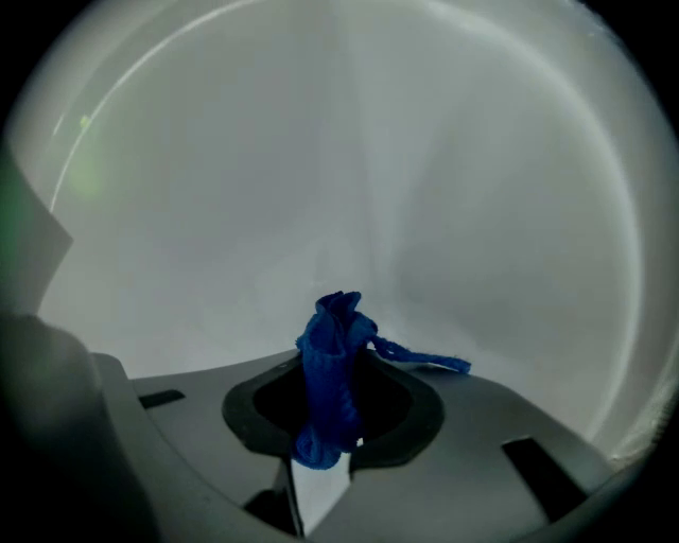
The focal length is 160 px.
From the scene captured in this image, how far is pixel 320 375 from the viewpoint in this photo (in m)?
0.077

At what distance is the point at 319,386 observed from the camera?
76 mm

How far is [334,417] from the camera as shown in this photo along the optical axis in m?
0.073

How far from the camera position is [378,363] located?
77 mm

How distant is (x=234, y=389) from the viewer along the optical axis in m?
0.048

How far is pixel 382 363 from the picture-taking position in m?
0.076

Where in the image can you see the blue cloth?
[331,333]

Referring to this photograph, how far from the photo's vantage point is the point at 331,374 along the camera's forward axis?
7.7 cm

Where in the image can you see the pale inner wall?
(349, 171)

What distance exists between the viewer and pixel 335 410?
74 millimetres
